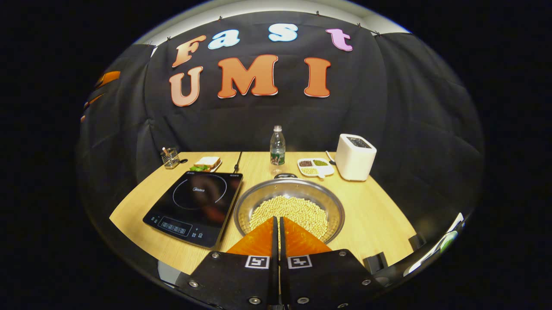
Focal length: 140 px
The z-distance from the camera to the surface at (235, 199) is 16.6 in.
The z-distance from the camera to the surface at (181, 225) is 9.3 in.
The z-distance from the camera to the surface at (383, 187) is 31.2 in.
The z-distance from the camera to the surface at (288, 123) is 31.7 in.
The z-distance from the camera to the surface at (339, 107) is 29.3 in.
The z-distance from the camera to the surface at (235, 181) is 17.5 in.
